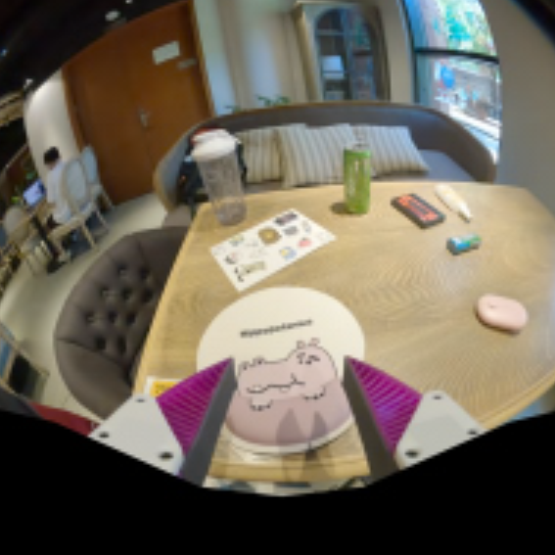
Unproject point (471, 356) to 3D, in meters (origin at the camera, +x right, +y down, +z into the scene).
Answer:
(0.269, 0.116, 0.268)

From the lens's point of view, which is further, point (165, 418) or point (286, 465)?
point (286, 465)

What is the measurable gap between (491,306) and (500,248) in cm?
20.9

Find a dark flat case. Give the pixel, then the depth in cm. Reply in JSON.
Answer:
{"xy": [418, 209], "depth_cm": 49.5}

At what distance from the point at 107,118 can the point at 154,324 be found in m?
3.27

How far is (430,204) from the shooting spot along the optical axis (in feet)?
1.75

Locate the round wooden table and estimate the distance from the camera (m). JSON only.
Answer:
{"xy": [394, 274], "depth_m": 0.400}

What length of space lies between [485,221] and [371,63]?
2.70 m

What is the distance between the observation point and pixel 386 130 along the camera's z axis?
1177 millimetres

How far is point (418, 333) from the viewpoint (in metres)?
0.32

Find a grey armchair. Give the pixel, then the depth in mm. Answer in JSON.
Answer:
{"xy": [107, 295], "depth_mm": 635}

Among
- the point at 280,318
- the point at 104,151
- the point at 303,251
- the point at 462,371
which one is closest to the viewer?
the point at 462,371

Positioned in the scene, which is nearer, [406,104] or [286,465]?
[286,465]

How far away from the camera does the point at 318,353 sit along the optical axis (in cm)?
32.4

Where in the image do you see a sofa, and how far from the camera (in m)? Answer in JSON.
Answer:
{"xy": [447, 160], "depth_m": 1.135}

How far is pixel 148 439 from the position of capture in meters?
0.07

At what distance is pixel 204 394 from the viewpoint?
111 mm

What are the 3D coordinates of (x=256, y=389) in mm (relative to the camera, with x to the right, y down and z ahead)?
(-26, 140, 301)

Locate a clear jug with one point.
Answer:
(218,171)

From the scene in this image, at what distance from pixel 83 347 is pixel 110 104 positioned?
313.1 cm

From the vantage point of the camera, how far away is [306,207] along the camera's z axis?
0.59 metres

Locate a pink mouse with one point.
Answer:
(503, 309)

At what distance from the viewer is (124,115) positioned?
219.6 cm
